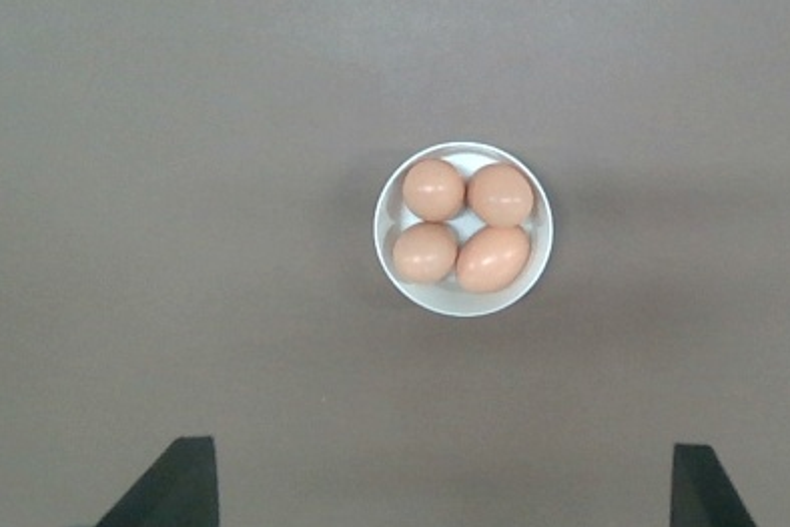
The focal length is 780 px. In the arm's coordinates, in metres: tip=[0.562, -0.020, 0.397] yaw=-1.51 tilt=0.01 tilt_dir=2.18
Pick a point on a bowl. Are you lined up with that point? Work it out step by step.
Bowl: at (389, 241)
Spot straight below the gripper: (487, 205)
Offset right in the image ≈ -0.068 m
Offset up in the image ≈ -0.028 m
Image right, in the arm's axes = (cos(yaw), sin(yaw)) = (cos(-1.51), sin(-1.51)) = (0.061, -0.998)
Image up, in the arm's axes = (-sin(yaw), cos(yaw)) = (0.998, 0.061)
Move = offset right · image right + offset up · image up = -0.068 · (0.061, -0.998) + (-0.028) · (0.998, 0.061) = (-0.032, 0.066) m
Target = tip + move = (0.562, -0.020) + (-0.032, 0.066) = (0.530, 0.046) m
Distance to move = √((-0.032)² + 0.066²) = 0.073 m
Lined up (within 0.02 m)? 0.073 ≥ 0.02, so no
